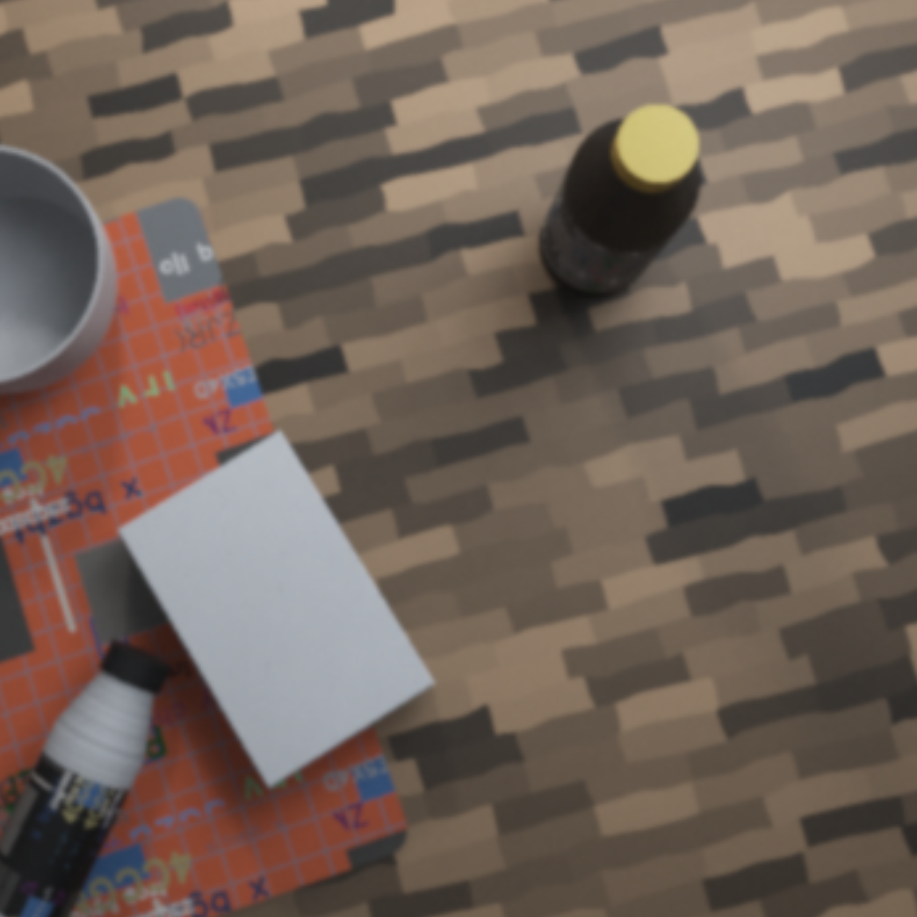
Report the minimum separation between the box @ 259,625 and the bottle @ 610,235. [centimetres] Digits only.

14.9

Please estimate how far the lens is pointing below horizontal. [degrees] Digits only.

84

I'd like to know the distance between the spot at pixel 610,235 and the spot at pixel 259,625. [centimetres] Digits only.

22.7

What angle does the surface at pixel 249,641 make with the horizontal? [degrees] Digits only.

0

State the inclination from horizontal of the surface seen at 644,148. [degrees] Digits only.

0

